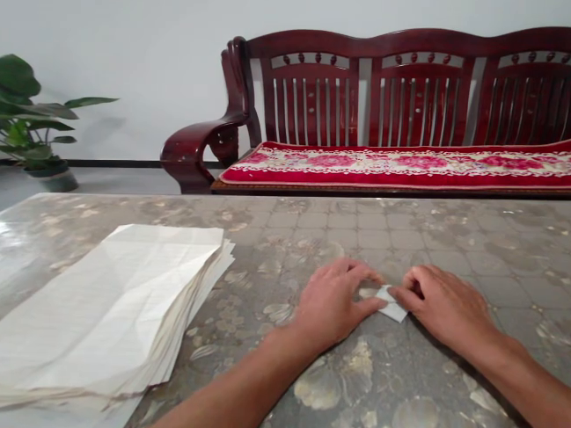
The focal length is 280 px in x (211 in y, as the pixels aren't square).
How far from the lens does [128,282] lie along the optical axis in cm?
45.9

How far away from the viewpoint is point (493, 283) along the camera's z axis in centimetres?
37.6

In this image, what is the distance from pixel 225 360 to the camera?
367 millimetres

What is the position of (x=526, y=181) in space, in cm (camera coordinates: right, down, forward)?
(78.1, -12.7, 76.5)

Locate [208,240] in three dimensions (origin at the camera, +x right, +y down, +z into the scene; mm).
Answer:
(-116, 51, 487)

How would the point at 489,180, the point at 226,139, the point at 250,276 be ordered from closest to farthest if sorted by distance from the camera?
the point at 250,276 < the point at 489,180 < the point at 226,139

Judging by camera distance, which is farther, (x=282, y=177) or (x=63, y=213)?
(x=282, y=177)

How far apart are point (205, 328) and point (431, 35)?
139.5 centimetres

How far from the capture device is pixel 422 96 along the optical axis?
1059 millimetres

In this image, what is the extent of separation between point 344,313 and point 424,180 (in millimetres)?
695

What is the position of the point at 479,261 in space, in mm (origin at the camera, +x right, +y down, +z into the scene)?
(301, 102, 411)

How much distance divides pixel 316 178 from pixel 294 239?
0.465 meters

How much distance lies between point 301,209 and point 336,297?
11.17 inches

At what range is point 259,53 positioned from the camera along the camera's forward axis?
3.689ft

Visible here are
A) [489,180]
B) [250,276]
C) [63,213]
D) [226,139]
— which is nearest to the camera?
[250,276]

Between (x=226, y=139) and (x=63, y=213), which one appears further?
(x=226, y=139)

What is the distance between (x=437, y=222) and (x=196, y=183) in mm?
798

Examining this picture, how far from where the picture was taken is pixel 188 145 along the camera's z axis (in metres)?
0.923

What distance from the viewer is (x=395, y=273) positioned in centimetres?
41.5

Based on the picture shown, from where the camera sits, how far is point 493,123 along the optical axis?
1050 mm

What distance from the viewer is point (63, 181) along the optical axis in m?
1.791

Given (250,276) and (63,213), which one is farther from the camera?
(63,213)

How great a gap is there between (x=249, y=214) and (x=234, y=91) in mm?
979
